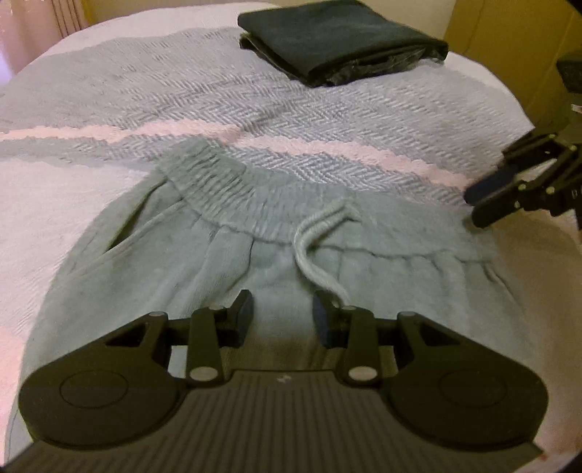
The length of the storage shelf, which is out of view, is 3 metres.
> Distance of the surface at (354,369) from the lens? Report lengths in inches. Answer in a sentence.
By my estimate, the surface at (354,369) is 2.5 inches from the camera.
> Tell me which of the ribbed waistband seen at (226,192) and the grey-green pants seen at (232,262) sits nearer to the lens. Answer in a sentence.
Weighing the ribbed waistband seen at (226,192) against the grey-green pants seen at (232,262) for camera distance, the nearer is the grey-green pants.
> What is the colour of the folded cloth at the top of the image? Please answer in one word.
Black
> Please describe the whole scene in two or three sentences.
A grey-green garment with a gathered waistband and a drawstring is spread across a grey and white fabric surface with a pale pink stripe. A folded black cloth rests on the same surface farther back. Black gripper parts are visible along the bottom edge, and another dark mechanical part enters from the right.
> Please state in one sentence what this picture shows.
The picture shows a grey-green garment with a drawstring lying on a pale striped fabric surface, with black gripper parts in the foreground and a folded black cloth behind.
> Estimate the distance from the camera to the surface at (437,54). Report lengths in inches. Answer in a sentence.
The distance from the camera to the surface at (437,54) is 14.5 inches.
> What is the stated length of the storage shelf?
The stated length of the storage shelf is 3 metres.
